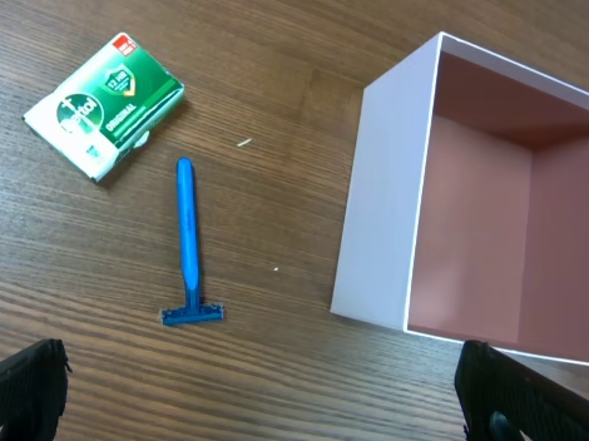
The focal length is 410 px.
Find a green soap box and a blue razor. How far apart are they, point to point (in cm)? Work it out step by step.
Green soap box: pixel (94, 119), depth ≈ 25.3 cm
Blue razor: pixel (194, 313), depth ≈ 27.5 cm
Offset in the image plane ≈ 13.9 cm
Depth offset = 27.5 - 25.3 = 2.2 cm
Straight-line distance = √(offset in the image plane² + depth offset²) = √(13.9² + 2.2²) = 14.1 cm
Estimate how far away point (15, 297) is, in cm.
25.3
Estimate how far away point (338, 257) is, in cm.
32.0
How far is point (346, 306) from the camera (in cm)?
28.9
